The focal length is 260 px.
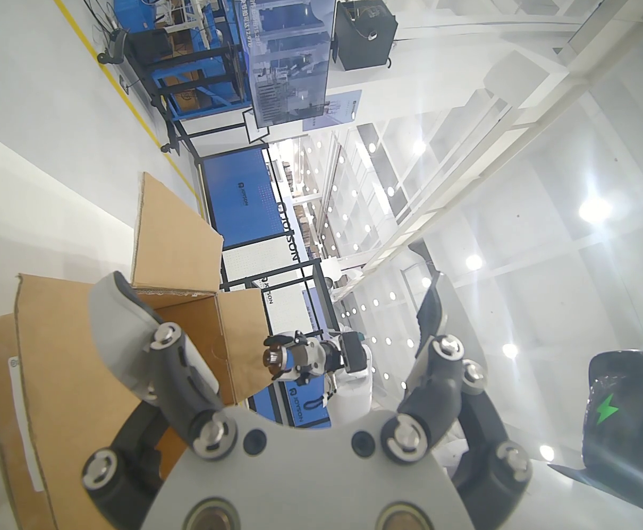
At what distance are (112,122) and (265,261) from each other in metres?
2.000

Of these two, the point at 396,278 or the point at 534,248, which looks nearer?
the point at 534,248

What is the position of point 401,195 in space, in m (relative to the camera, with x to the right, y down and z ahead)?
(1.791, -1.554, 5.750)

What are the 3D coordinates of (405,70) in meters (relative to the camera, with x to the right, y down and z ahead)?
(1.097, -2.535, 3.247)

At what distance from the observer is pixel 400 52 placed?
128.95 inches

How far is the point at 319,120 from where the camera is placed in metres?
3.478

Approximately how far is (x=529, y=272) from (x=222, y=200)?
5073 mm

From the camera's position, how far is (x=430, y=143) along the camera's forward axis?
5041 mm

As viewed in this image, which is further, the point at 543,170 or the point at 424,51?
the point at 543,170

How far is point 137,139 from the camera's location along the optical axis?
1.882m

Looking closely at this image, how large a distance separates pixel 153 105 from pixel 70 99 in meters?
1.336

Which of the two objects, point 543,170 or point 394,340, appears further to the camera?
point 394,340

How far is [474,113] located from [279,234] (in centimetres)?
395.3

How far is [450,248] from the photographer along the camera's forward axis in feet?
18.118

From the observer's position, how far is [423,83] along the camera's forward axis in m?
3.476

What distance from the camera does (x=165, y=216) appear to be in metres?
0.282

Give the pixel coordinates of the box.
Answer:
(64, 350)

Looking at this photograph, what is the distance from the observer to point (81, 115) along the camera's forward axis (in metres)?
1.243
